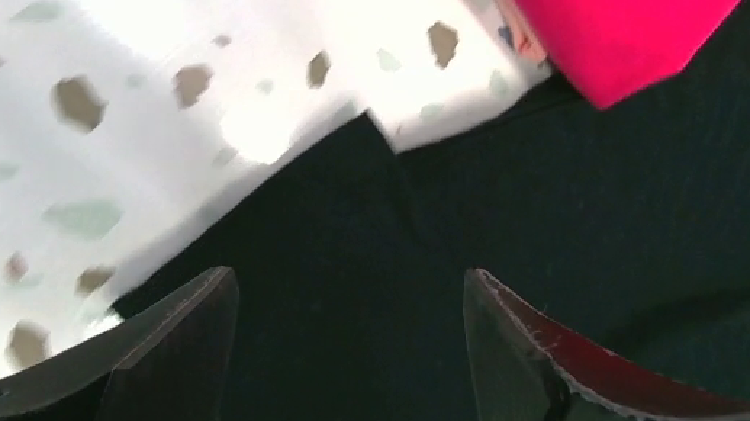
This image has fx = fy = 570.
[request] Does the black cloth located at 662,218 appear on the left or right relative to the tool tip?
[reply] Right
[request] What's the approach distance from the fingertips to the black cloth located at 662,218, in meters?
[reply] 0.116m
